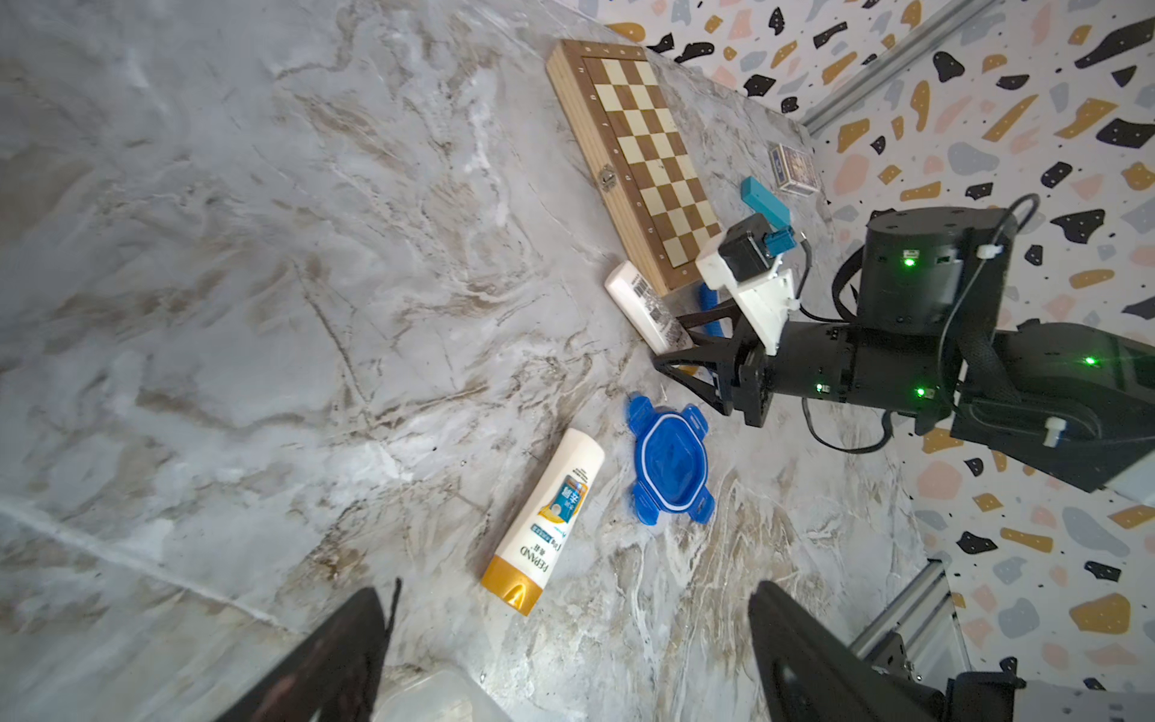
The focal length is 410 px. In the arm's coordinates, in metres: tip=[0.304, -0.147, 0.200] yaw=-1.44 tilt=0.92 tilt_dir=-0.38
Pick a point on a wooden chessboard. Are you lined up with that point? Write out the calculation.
Wooden chessboard: at (603, 79)
Spot straight below the gripper: (403, 546)
Gap right in the image ~ 0.130 m
Gap up in the image ~ 0.395 m
Image right, in the arm's axes = (cos(yaw), sin(yaw)) = (cos(-1.44), sin(-1.44)) = (0.130, -0.991)
Image up, in the arm's axes = (-sin(yaw), cos(yaw)) = (0.991, 0.130)
Move = gap right * image right + gap up * image up = 0.130 * (0.130, -0.991) + 0.395 * (0.991, 0.130) = (0.408, -0.077) m
Goal = tip + move = (0.304, -0.147) + (0.408, -0.077) = (0.712, -0.224) m
Distance to move = sqrt(0.408**2 + (-0.077)**2) = 0.415 m
Lined up (within 0.02 m)? 0.415 >= 0.02, so no
